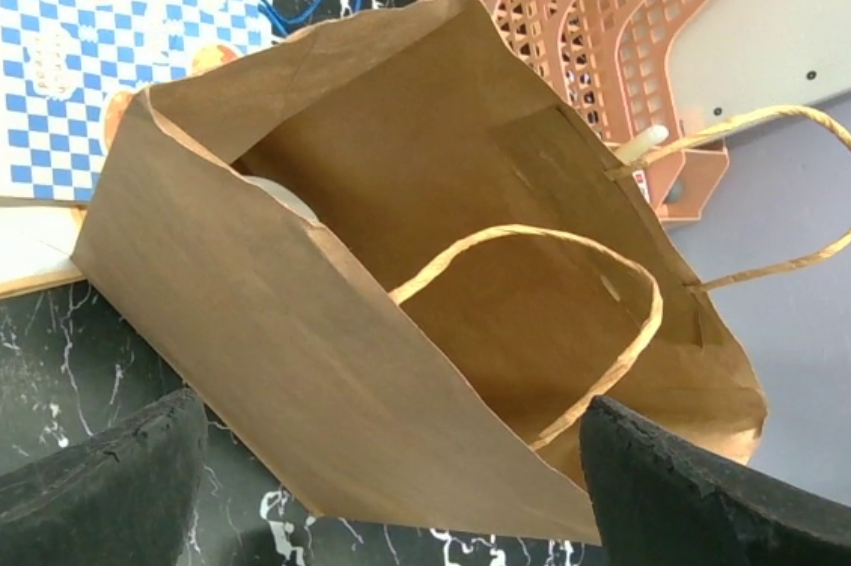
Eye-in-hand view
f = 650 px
the brown paper bag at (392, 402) approach-axis distance ahead of gripper: 5.2cm.
